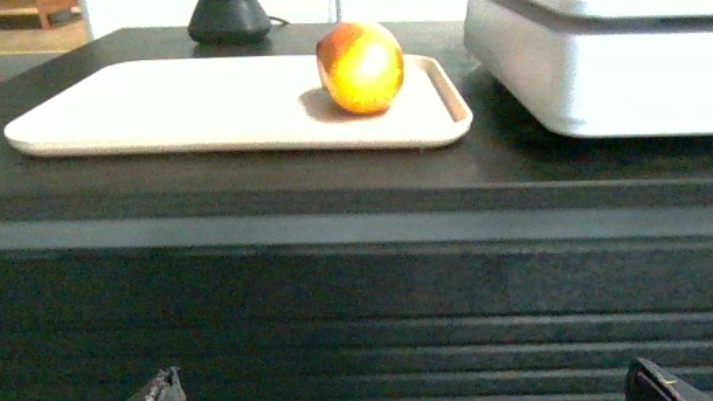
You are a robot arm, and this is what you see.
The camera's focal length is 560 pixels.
Input: Is the scale at 628,77 found to the left or right of the mango in this wrist-cam image?
[a] right [b] left
Output: [a]
Input: Does the mango span more than 0.03 meters in width?
[a] Yes [b] No
Output: [a]
